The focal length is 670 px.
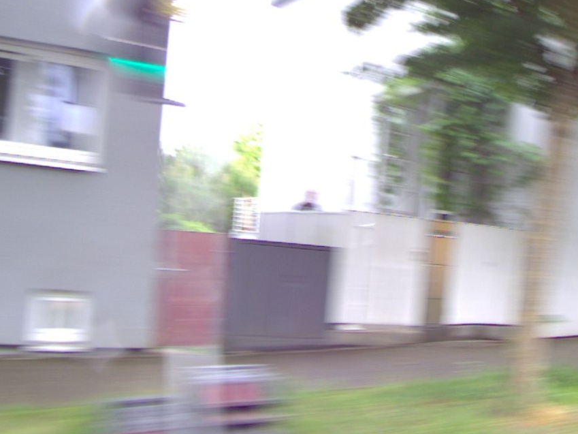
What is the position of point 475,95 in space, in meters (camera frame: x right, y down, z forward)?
(2.94, -1.84, 10.62)

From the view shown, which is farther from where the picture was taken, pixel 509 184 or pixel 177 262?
pixel 509 184

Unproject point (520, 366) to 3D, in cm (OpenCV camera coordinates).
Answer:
(192, 119, 548)

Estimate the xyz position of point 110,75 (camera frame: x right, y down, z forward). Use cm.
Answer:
(-192, -146, 733)

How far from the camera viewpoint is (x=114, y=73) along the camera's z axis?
7333 millimetres

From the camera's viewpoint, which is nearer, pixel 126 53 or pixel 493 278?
pixel 126 53

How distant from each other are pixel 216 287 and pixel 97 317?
1390 mm

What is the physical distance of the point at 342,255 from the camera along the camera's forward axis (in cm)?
846

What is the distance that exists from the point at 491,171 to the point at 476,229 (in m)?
1.42

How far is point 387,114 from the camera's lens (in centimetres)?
1174

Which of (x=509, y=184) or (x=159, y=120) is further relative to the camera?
(x=509, y=184)

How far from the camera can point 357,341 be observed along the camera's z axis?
8.49 meters

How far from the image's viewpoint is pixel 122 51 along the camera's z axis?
402 centimetres

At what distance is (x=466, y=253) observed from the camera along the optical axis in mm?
9174

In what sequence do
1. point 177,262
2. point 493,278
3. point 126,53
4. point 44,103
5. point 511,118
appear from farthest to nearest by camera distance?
point 44,103, point 511,118, point 493,278, point 177,262, point 126,53

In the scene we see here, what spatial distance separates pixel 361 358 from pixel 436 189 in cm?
341

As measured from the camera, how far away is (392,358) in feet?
26.1

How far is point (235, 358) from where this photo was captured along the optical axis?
7519mm

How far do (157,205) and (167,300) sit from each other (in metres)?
1.07

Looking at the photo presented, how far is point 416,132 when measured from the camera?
11982mm

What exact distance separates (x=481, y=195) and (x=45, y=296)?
648 cm

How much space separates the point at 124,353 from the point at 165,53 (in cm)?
424

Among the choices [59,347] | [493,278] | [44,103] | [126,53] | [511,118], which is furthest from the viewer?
[44,103]
